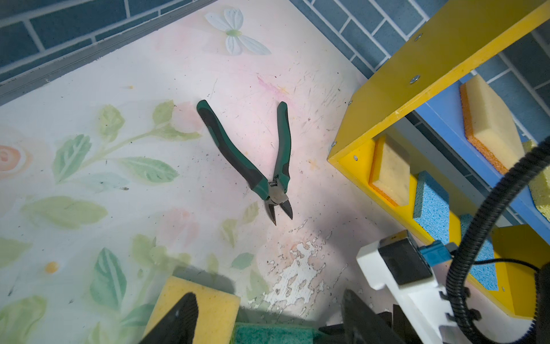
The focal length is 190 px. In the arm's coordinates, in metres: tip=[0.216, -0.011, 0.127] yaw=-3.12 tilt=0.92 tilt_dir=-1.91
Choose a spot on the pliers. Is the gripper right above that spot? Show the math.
Pliers: at (270, 190)
Spot straight below the gripper: (213, 284)
Offset right in the image ≈ 0.058 m
Offset up in the image ≈ 0.100 m
Image right, in the arm's axes = (cos(yaw), sin(yaw)) = (cos(-3.12), sin(-3.12)) = (-1.000, -0.022)
Image up, in the arm's axes = (-sin(yaw), cos(yaw)) = (0.022, -1.000)
Move = offset right · image right + offset up · image up = 0.058 · (-1.000, -0.022) + 0.100 · (0.022, -1.000) = (-0.056, -0.101) m
New position = tip + move = (0.216, -0.011) + (-0.056, -0.101) = (0.160, -0.112) m
Length of the move = √((-0.056)² + (-0.101)²) = 0.115 m
Lined up (within 0.02 m)? 0.115 ≥ 0.02, so no
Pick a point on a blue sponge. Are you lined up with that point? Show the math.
Blue sponge: at (430, 214)
Spot straight below the gripper: (213, 284)
Offset right in the image ≈ 0.381 m
Offset up in the image ≈ 0.101 m
Image right, in the arm's axes = (cos(yaw), sin(yaw)) = (cos(-3.12), sin(-3.12)) = (-1.000, -0.022)
Image up, in the arm's axes = (-sin(yaw), cos(yaw)) = (0.022, -1.000)
Move = offset right · image right + offset up · image up = 0.381 · (-1.000, -0.022) + 0.101 · (0.022, -1.000) = (-0.379, -0.109) m
New position = tip + move = (0.216, -0.011) + (-0.379, -0.109) = (-0.163, -0.120) m
Length of the move = √((-0.379)² + (-0.109)²) = 0.394 m
Lined up (within 0.02 m)? 0.394 ≥ 0.02, so no
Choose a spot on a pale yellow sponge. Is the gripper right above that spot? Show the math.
Pale yellow sponge: at (390, 171)
Spot straight below the gripper: (213, 284)
Offset right in the image ≈ 0.277 m
Offset up in the image ≈ 0.159 m
Image right, in the arm's axes = (cos(yaw), sin(yaw)) = (cos(-3.12), sin(-3.12)) = (-1.000, -0.022)
Image up, in the arm's axes = (-sin(yaw), cos(yaw)) = (0.022, -1.000)
Move = offset right · image right + offset up · image up = 0.277 · (-1.000, -0.022) + 0.159 · (0.022, -1.000) = (-0.274, -0.165) m
New position = tip + move = (0.216, -0.011) + (-0.274, -0.165) = (-0.058, -0.176) m
Length of the move = √((-0.274)² + (-0.165)²) = 0.320 m
Lined up (within 0.02 m)? 0.320 ≥ 0.02, so no
